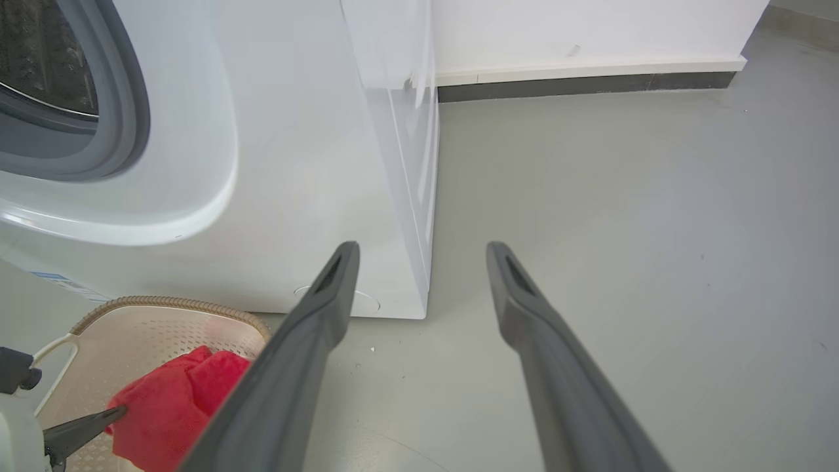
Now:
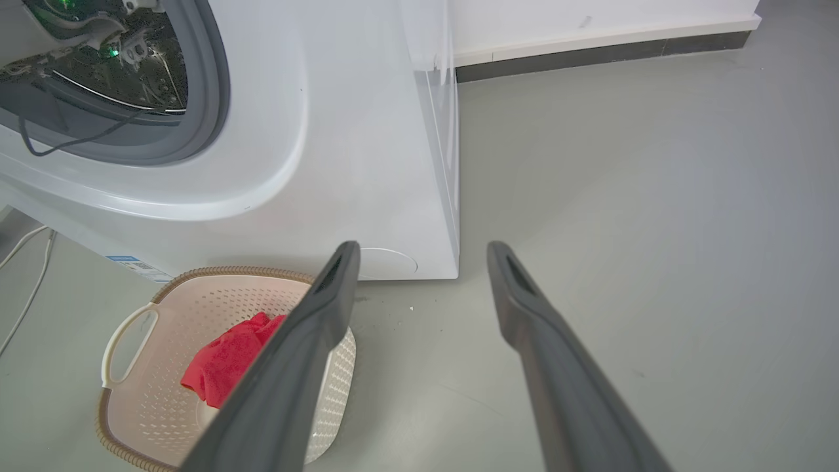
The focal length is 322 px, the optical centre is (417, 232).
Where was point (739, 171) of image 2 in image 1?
[724, 214]
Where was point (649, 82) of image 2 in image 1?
[634, 116]
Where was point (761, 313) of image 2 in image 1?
[746, 370]
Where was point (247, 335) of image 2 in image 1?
[181, 372]
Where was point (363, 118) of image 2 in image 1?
[307, 146]
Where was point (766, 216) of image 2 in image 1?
[751, 264]
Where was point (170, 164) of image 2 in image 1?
[89, 179]
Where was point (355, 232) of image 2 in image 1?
[308, 267]
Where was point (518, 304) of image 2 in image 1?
on the gripper
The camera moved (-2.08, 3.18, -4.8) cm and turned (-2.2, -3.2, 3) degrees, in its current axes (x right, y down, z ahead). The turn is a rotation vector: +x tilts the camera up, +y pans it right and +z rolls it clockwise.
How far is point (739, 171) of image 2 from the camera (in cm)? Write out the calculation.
In image 1: (724, 214)
Lens distortion: too large to triangulate
Estimated depth ≈ 56.3 cm
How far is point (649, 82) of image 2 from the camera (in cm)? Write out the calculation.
In image 1: (634, 116)
Lens distortion: small
Corrected for the turn = (634, 116) rotated by (2.2, 3.2, -3) degrees = (658, 84)
Shift in x = 658 − 649 = 9 px, too small to triangulate
Estimated depth ≈ 73.4 cm
